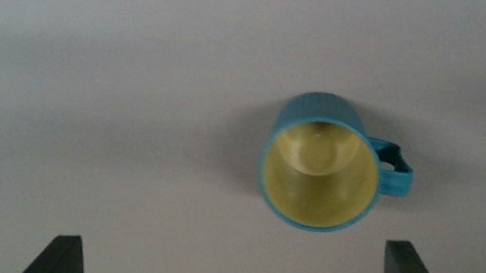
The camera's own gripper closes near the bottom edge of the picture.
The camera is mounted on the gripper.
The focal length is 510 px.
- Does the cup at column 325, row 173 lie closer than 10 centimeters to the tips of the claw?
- No.
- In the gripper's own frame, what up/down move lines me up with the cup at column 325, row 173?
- Down: 4.1 centimeters.
